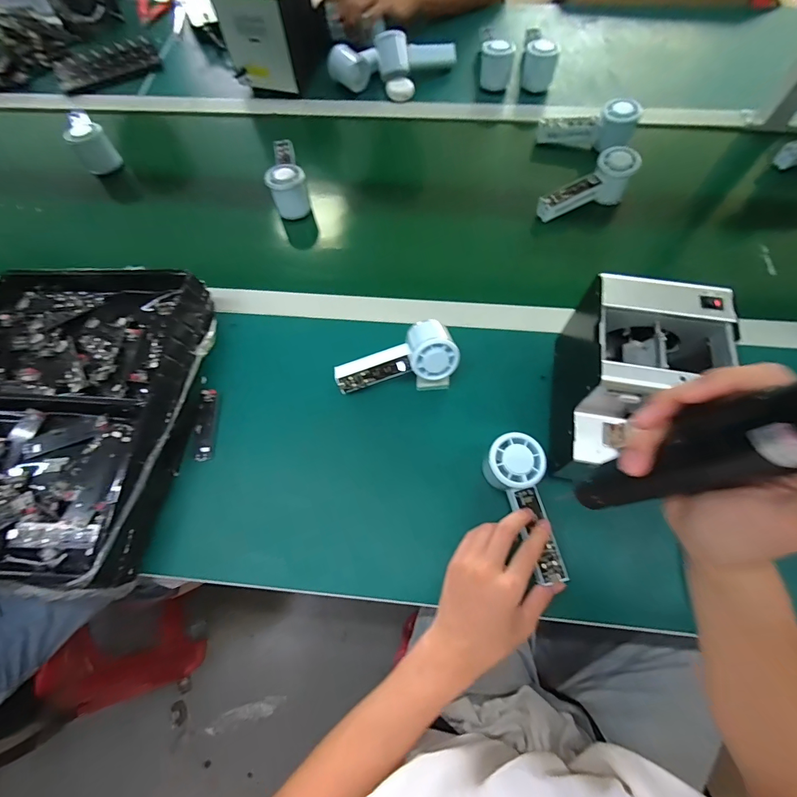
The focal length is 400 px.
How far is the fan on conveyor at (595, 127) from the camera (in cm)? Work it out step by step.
Opposite edges: (536, 144), (641, 115)
Actual size ~ 18.4 cm
Size in pixels = sqrt((641 - 536)**2 + (144 - 115)**2) = 109 px
Depth = focal length * actual size / size in pixels = 400 * 18.4 / 109 = 67.5 cm
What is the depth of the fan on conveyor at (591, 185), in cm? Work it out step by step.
Opposite edges: (541, 222), (637, 151)
Actual size ~ 18.2 cm
Size in pixels = sqrt((637 - 541)**2 + (222 - 151)**2) = 119 px
Depth = focal length * actual size / size in pixels = 400 * 18.2 / 119 = 61.2 cm
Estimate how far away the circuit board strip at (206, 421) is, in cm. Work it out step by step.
Opposite edges: (210, 388), (201, 462)
Actual size ~ 9.4 cm
Size in pixels = sqrt((210 - 201)**2 + (462 - 388)**2) = 75 px
Depth = focal length * actual size / size in pixels = 400 * 9.4 / 75 = 50.1 cm
